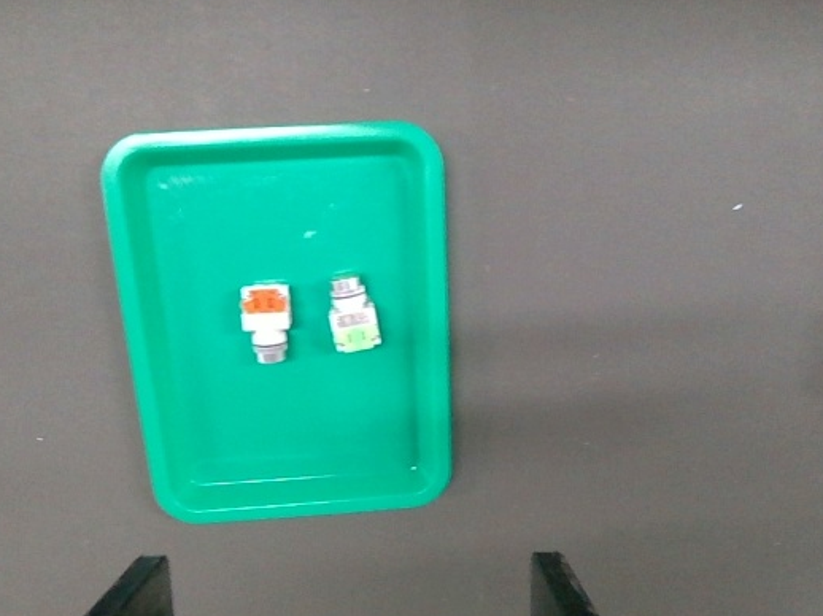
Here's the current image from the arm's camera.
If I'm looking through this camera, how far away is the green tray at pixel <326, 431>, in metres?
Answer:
The green tray at pixel <326, 431> sits about 0.566 m away.
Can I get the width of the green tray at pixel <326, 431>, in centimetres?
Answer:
Just about 26.4 cm.
